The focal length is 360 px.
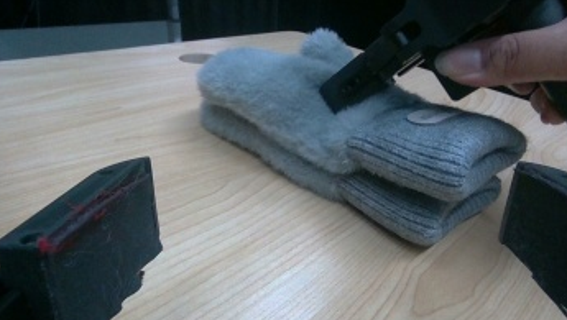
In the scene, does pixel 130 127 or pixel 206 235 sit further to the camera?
pixel 130 127

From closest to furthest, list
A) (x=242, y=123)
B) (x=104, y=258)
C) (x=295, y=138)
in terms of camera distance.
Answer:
1. (x=104, y=258)
2. (x=295, y=138)
3. (x=242, y=123)

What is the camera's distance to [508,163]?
0.193 meters

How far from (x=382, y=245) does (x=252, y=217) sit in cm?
7.2

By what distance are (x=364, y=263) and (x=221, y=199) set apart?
90mm

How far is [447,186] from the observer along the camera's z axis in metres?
0.160

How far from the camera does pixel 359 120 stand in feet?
0.670

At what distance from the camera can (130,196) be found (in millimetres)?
78

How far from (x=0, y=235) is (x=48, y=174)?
0.055 m

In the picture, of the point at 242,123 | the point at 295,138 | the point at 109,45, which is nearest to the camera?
the point at 295,138

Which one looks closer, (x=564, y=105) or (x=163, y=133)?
(x=564, y=105)

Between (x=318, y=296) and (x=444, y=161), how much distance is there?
0.083 m

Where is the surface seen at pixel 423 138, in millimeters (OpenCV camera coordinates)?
(68, -10, 171)

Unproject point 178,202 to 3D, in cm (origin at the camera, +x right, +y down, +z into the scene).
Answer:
(-6.1, 2.5, 20.9)

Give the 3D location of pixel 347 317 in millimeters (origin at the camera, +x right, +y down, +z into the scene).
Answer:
(27, 66, 148)

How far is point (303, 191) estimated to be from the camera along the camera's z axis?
8.95 inches

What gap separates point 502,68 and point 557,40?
0.022 meters

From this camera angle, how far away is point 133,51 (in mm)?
477

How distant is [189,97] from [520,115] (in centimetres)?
34.3

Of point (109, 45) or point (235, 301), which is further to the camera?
point (109, 45)

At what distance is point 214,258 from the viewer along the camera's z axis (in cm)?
17.3

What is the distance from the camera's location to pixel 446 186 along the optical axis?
16.0 centimetres

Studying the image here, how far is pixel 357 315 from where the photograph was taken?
14.9 centimetres
